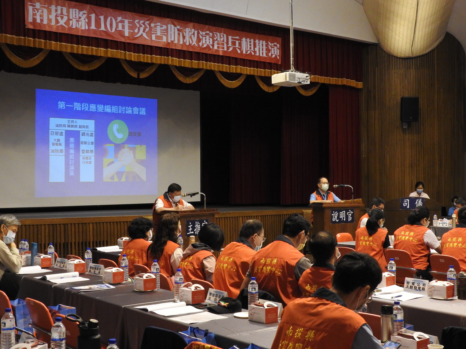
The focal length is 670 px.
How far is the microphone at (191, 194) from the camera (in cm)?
920.0
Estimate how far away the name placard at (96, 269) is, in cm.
600.0
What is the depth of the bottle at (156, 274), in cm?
520.0
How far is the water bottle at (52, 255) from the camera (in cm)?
670.3
